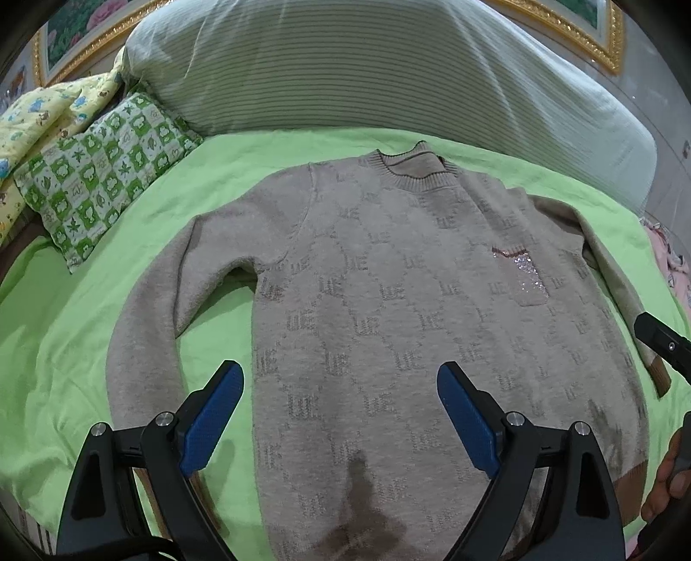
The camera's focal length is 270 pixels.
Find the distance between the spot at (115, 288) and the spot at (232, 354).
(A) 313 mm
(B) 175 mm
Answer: B
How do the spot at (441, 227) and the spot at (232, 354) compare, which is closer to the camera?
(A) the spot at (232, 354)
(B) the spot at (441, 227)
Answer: A
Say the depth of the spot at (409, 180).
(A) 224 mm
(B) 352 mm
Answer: B
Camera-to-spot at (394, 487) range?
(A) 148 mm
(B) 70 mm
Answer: A
